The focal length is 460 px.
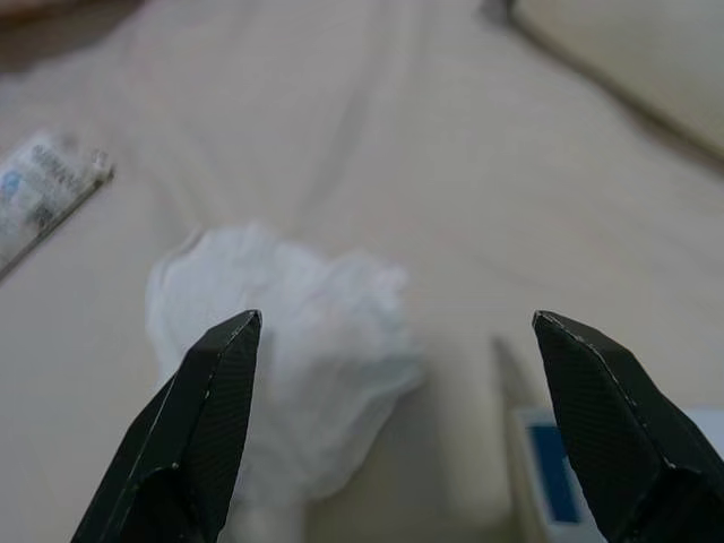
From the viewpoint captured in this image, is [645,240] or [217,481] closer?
[217,481]

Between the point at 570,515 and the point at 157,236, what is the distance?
16.1 centimetres

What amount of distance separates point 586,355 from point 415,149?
132 millimetres

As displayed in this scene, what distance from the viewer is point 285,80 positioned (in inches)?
8.77

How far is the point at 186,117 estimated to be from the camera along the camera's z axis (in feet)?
0.689

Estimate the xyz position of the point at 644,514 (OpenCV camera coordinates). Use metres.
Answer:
(0.041, 0.036, 0.067)

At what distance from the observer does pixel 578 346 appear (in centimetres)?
9.0

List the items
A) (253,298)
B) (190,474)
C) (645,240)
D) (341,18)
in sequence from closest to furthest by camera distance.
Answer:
(190,474) < (253,298) < (645,240) < (341,18)

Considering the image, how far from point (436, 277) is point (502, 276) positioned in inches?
0.95

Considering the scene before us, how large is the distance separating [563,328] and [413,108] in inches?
5.68

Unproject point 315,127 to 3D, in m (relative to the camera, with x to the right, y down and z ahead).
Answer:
(-0.023, -0.064, 0.205)

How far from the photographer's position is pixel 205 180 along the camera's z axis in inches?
7.45

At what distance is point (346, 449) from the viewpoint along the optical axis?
131mm

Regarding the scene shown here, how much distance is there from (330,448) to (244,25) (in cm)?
22.6

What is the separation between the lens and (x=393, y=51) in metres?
0.235

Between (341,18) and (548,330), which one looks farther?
(341,18)

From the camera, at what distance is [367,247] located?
170 millimetres

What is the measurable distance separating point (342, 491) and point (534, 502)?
5.1cm

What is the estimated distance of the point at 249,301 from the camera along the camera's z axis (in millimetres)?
153

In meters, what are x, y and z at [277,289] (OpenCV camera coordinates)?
(-0.030, 0.007, 0.155)

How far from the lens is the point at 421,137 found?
0.202 m

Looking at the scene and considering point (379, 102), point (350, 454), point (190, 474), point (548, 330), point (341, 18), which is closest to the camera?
point (190, 474)

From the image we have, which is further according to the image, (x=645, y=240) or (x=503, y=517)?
(x=645, y=240)
